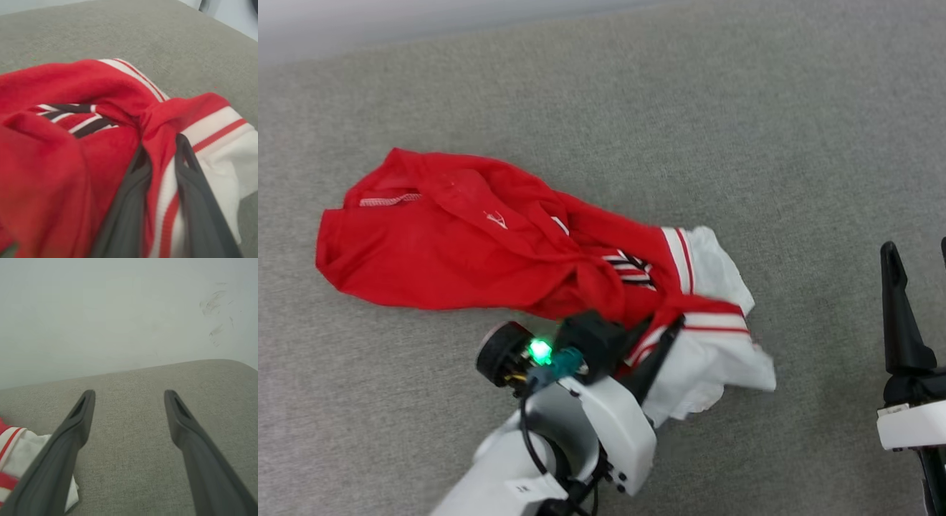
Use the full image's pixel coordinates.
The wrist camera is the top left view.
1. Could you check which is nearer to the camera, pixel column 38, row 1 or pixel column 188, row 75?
pixel column 188, row 75
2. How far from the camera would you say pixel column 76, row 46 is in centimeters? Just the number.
26.0
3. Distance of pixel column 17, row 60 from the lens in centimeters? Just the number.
22.7
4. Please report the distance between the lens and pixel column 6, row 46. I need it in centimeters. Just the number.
24.3
